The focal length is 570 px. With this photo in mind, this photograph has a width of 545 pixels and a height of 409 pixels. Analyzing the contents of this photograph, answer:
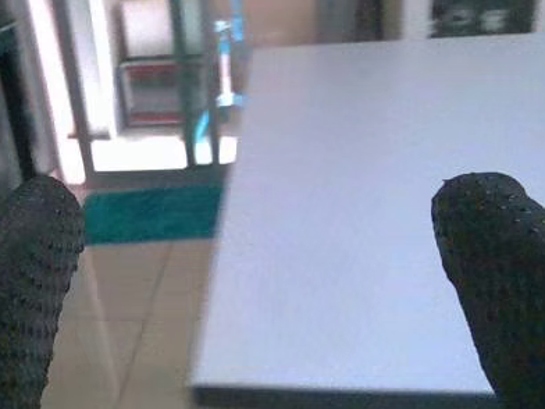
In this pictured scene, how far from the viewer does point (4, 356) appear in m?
0.067

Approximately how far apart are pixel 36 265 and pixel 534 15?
1.447 m

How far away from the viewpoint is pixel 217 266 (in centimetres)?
37.4

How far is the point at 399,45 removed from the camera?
2.886 feet

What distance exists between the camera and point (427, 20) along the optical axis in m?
1.300

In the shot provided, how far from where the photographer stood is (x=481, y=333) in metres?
0.090

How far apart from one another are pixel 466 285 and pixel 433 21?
1.351m

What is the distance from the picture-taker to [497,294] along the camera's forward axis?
0.086 metres

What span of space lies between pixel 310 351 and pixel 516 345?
22.7 cm

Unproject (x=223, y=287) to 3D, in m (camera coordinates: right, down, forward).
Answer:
(-0.031, 0.051, 0.354)

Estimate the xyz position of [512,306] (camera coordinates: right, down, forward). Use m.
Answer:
(0.032, 0.014, 0.082)

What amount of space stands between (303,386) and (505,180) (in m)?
0.216

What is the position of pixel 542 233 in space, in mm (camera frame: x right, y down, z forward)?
(35, 4, 78)

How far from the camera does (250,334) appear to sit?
31.4 cm

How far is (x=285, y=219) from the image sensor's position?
0.418 metres

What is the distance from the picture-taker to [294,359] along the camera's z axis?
0.977 feet
